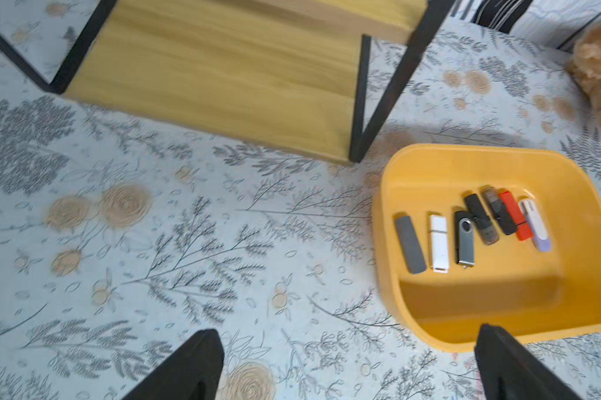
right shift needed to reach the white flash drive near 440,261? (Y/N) Y
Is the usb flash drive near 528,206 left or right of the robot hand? right
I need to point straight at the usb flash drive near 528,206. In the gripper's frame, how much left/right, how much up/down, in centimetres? right by 22 and down by 11
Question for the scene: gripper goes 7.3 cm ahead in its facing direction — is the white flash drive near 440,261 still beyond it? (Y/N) Y
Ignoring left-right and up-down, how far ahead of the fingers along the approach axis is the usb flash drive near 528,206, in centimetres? 23
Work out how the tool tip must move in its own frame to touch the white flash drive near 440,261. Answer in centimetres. right by 10, down by 13 and forward by 17
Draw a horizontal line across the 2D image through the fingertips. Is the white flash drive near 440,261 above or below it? above
